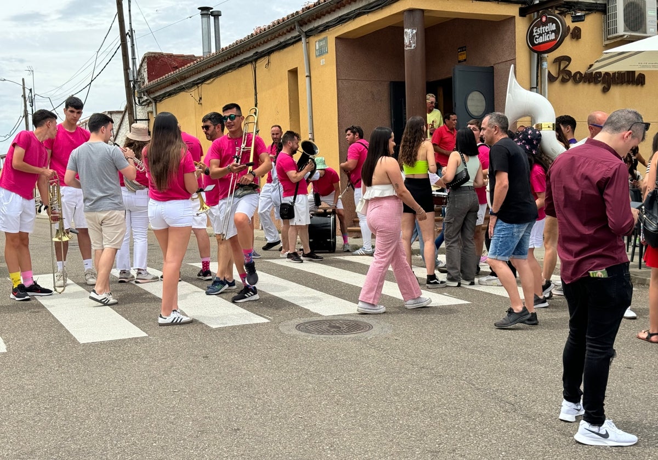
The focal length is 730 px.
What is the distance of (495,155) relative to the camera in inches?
251

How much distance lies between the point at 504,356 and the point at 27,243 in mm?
5651

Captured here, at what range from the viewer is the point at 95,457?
3701 mm

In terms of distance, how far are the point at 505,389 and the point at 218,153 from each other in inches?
170

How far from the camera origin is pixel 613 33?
14898mm

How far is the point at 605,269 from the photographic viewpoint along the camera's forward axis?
3.79 meters

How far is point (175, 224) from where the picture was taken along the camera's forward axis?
22.0 feet

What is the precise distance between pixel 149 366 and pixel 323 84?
39.3 feet

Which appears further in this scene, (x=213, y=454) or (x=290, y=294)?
(x=290, y=294)

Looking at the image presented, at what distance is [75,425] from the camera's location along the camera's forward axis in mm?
4164

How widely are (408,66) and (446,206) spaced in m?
5.80

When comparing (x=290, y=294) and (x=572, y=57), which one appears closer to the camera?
(x=290, y=294)

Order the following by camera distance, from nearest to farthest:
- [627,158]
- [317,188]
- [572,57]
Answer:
1. [627,158]
2. [317,188]
3. [572,57]

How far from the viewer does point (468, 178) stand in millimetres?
8414

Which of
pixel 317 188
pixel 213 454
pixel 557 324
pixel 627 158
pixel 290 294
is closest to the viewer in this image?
pixel 213 454

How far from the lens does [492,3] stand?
13.9 metres

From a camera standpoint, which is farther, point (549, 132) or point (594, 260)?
point (549, 132)

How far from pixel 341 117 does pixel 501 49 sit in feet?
12.2

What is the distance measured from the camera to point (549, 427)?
4.00 m

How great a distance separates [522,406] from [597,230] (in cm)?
120

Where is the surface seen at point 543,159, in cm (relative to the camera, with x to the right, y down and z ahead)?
(210, -69, 711)

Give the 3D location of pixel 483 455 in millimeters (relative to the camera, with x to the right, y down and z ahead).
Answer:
(770, 1128, 3617)

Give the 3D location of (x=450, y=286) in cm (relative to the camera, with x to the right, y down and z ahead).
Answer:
(145, 68, 866)
